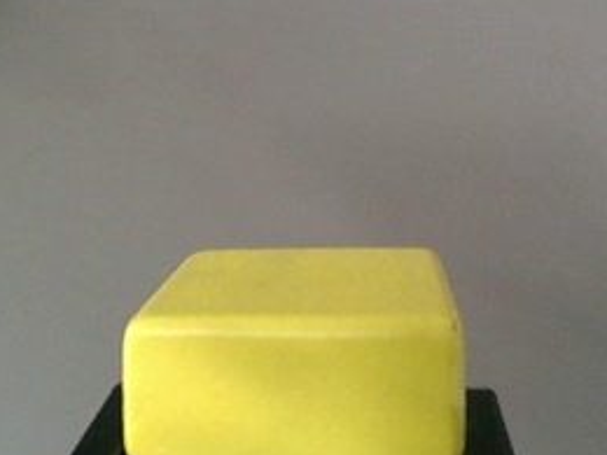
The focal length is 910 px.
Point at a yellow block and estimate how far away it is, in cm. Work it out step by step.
Position in the image: (295, 374)
Endpoints: (127, 445), (463, 445)
Apparent span = 463 - 127 = 336 px
True span ≈ 4.9 cm
Distance from the camera = focal length · true span / apparent span = 910 · 4.9 / 336 = 13.3 cm
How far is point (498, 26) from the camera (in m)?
0.421
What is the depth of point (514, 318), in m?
0.452
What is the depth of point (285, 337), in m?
0.132
